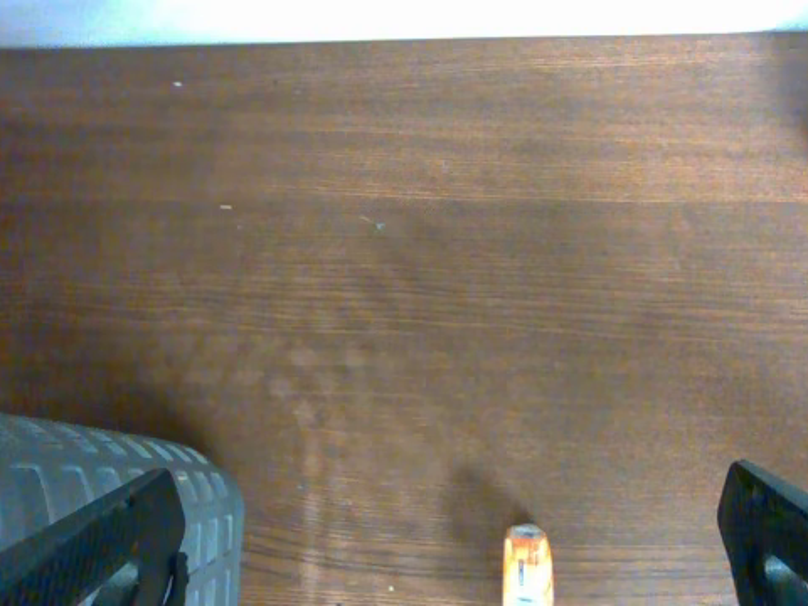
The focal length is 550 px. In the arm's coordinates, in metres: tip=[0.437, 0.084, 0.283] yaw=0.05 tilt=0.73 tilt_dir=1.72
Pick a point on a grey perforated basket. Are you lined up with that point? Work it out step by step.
Grey perforated basket: at (9, 470)
Where the gripper would land if lowered vertically: (488, 466)
Error right in the picture ~ -0.152 m
Error up in the picture ~ 0.001 m
Picture right, in the arm's axes = (cos(yaw), sin(yaw)) = (cos(0.05), sin(0.05)) = (0.999, 0.050)
Picture up, in the arm's axes = (-sin(yaw), cos(yaw)) = (-0.050, 0.999)
Move = error right * picture right + error up * picture up = -0.152 * (0.999, 0.050) + 0.001 * (-0.050, 0.999) = (-0.152, -0.007) m
Goal = tip + move = (0.437, 0.084) + (-0.152, -0.007) = (0.285, 0.077) m
Length of the move = sqrt((-0.152)**2 + (-0.007)**2) = 0.152 m
Lined up (within 0.02 m)? 0.152 >= 0.02, so no
